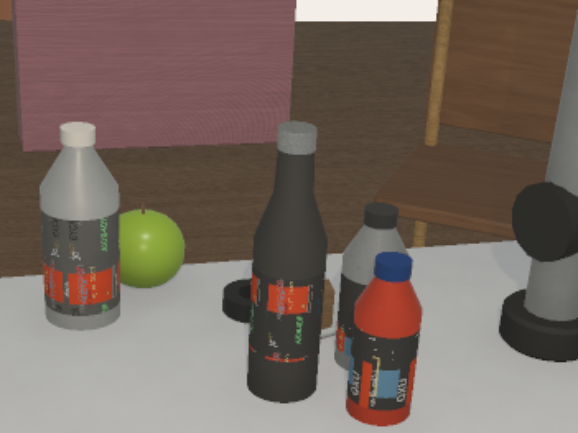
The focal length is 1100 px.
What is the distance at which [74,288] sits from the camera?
0.999 meters

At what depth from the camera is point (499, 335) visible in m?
1.052

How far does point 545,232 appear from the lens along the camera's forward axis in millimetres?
974

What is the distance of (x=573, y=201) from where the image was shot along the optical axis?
0.956 m

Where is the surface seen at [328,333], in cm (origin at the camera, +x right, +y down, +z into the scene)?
(3.7, 10.9, 102.4)

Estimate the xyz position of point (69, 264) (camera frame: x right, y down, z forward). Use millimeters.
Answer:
(-194, 43, 990)

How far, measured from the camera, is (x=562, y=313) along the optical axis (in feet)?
3.304

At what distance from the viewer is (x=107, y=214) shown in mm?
987

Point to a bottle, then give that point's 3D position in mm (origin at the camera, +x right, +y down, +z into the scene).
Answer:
[289,277], at (0, 48, 873)

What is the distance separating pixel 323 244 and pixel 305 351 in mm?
93

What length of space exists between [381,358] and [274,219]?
0.139 metres

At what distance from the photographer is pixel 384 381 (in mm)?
876

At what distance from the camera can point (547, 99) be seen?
2.386 metres
